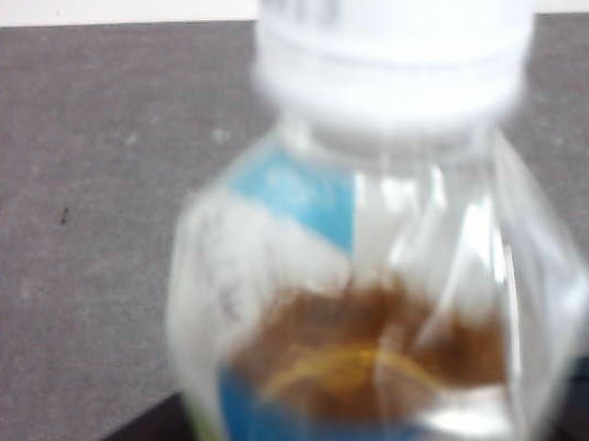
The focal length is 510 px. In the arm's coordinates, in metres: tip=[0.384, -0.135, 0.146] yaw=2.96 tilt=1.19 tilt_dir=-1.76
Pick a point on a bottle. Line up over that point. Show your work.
Bottle: pixel (381, 283)
Where the gripper would land: (362, 437)
Offset right in the picture: about 0.016 m
Offset up in the picture: about 0.166 m
Picture right, in the arm's axes = (cos(yaw), sin(yaw)) = (cos(2.96), sin(2.96)) = (-0.984, 0.181)
Picture up, in the arm's axes = (-sin(yaw), cos(yaw)) = (-0.181, -0.984)
Move = offset right * picture right + offset up * picture up = 0.016 * (-0.984, 0.181) + 0.166 * (-0.181, -0.984) = (-0.046, -0.160) m
New position = tip + move = (0.384, -0.135) + (-0.046, -0.160) = (0.338, -0.295) m
Distance to move = sqrt((-0.046)^2 + (-0.160)^2) = 0.166 m
Already lined up (within 0.02 m)? 0.166 >= 0.02, so no
